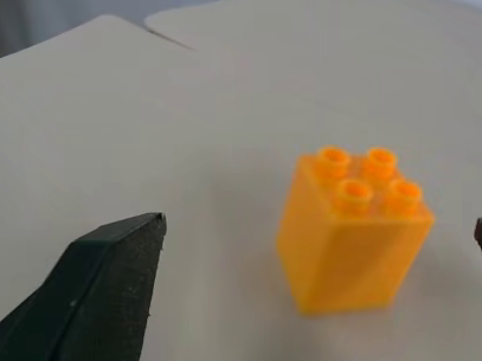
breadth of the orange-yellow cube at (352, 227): 5 cm
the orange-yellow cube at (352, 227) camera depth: 14 cm
